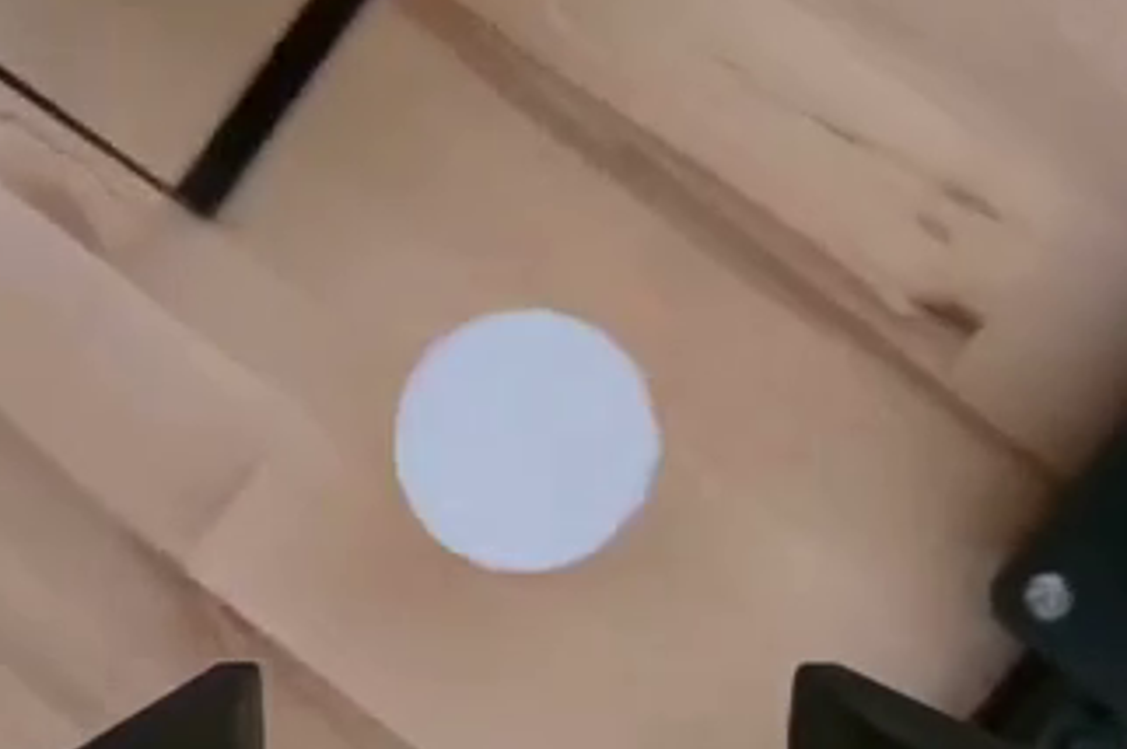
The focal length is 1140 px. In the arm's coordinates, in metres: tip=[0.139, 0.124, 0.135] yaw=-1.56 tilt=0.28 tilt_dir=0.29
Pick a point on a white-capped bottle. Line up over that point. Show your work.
White-capped bottle: at (523, 439)
Spot straight below the gripper: (530, 576)
Gap right in the picture: about -0.002 m
Gap up in the picture: about 0.024 m
Picture right, in the arm's axes = (cos(yaw), sin(yaw)) = (cos(-1.56), sin(-1.56)) = (0.011, -1.000)
Picture up, in the arm's axes = (-sin(yaw), cos(yaw)) = (1.000, 0.011)
Move = gap right * picture right + gap up * picture up = -0.002 * (0.011, -1.000) + 0.024 * (1.000, 0.011) = (0.024, 0.002) m
Goal = tip + move = (0.139, 0.124) + (0.024, 0.002) = (0.163, 0.126) m
Length of the move = sqrt(0.024^2 + 0.002^2) = 0.024 m
Lined up to begin with (within 0.02 m)? 0.024 >= 0.02, so no
